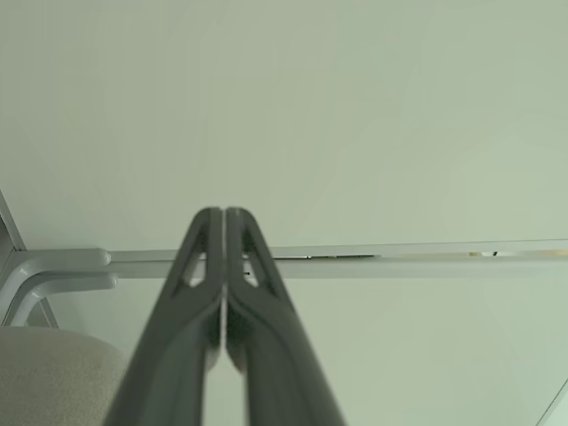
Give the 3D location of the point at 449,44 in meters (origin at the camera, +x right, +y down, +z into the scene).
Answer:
(0.218, -0.223, 0.685)

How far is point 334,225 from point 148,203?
0.322 metres

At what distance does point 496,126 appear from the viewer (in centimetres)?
77.2

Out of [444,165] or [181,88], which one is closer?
[181,88]

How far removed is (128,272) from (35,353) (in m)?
0.273

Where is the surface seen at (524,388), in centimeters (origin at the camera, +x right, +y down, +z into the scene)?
(55.1, 40.5, 123.8)

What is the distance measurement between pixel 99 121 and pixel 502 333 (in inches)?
35.61

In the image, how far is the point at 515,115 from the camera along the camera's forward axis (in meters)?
0.759

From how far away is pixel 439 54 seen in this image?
2.270 feet

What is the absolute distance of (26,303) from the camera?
2.862ft

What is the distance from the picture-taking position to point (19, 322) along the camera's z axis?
33.41 inches

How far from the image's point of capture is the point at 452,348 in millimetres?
1124

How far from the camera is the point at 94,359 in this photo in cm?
68.3

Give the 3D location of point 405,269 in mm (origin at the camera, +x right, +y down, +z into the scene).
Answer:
(220, 103, 960)

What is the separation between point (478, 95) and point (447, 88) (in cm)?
4.7

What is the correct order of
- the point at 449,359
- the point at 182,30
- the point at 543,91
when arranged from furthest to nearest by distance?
the point at 449,359, the point at 543,91, the point at 182,30

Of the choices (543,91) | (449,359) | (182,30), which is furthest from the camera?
(449,359)

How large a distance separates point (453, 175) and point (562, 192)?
18.3 centimetres

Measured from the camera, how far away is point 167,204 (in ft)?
2.704

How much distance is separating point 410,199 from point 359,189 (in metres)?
0.088

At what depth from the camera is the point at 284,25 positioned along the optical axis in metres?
0.649

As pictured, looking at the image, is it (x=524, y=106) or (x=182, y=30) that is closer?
(x=182, y=30)
